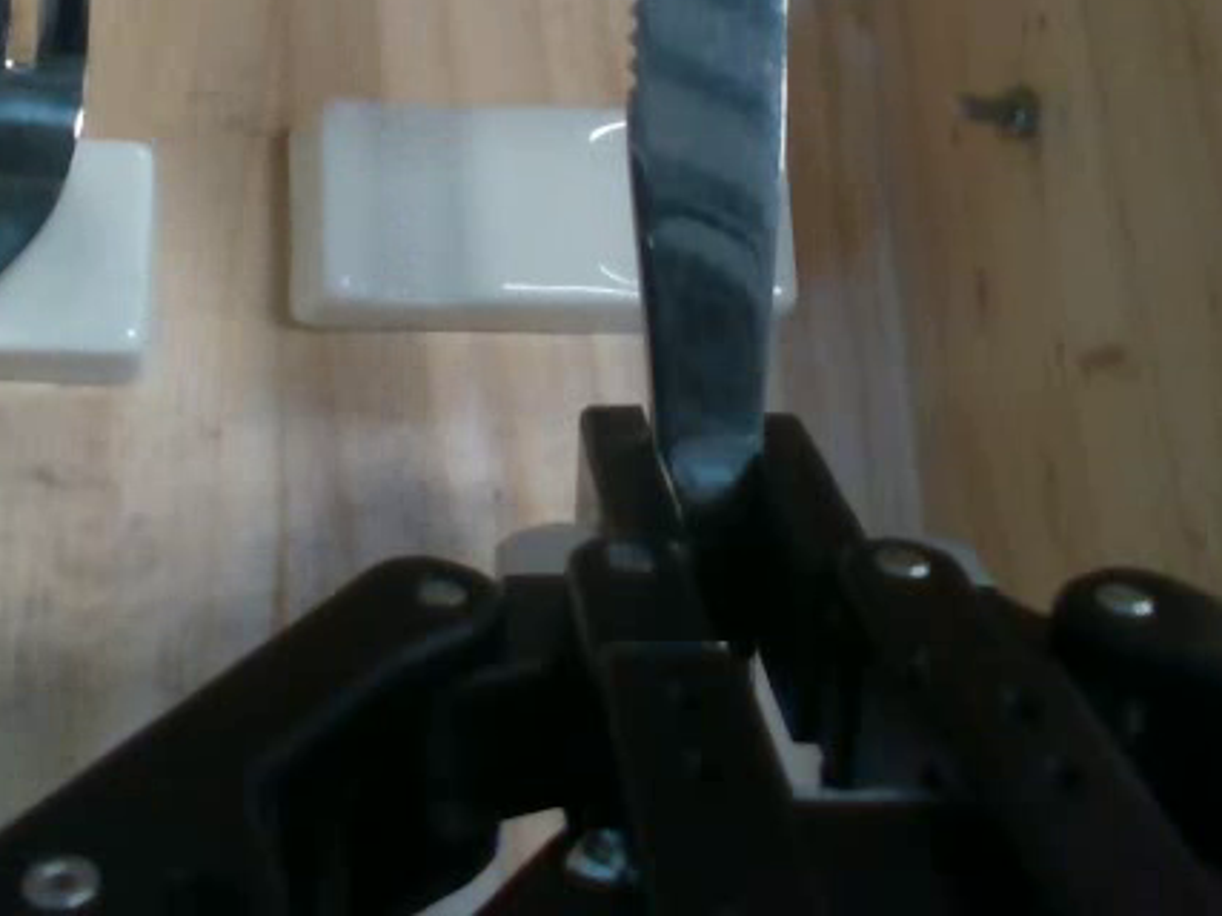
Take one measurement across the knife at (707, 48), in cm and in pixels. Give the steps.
True size ≈ 1.4 cm
Opposite edges: (637, 48), (786, 50)
Apparent size = √((786 − 637)² + (50 − 48)²) = 149 px
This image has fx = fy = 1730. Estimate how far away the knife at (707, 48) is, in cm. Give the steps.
Depth = focal length × true size / apparent size = 1730 × 1.4 / 149 = 16.3 cm
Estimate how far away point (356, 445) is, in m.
0.263
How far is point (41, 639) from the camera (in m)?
0.246
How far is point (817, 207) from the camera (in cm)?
29.1
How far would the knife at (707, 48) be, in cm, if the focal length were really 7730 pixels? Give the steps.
Depth = focal length × true size / apparent size = 7730 × 1.4 / 149 = 72.6 cm
